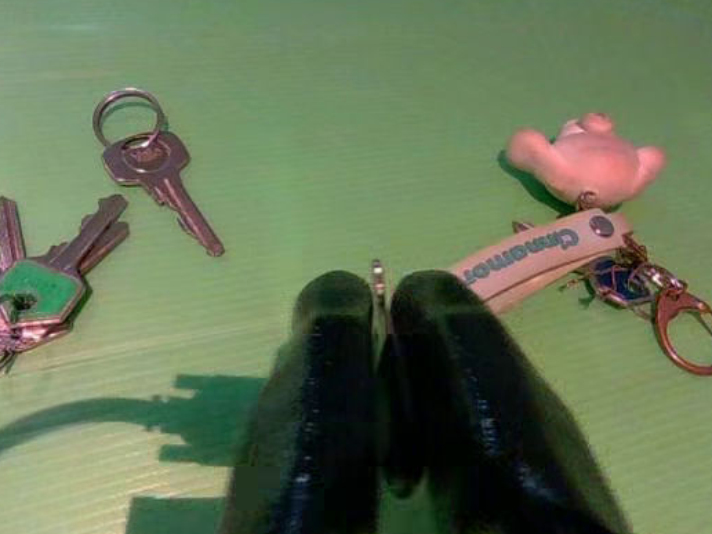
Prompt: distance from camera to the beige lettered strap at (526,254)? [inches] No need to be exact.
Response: That's 6 in.

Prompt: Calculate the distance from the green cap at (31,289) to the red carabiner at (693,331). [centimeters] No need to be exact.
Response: Around 20 cm, point to point.

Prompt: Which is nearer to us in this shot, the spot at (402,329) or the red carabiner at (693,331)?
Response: I'd say the spot at (402,329).

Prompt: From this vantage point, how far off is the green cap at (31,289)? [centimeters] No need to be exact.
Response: Somewhere near 15 cm.

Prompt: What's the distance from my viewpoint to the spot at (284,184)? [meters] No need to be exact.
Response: The camera is 0.18 m from the spot at (284,184).

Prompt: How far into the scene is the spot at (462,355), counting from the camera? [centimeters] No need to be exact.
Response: Close to 7 cm.

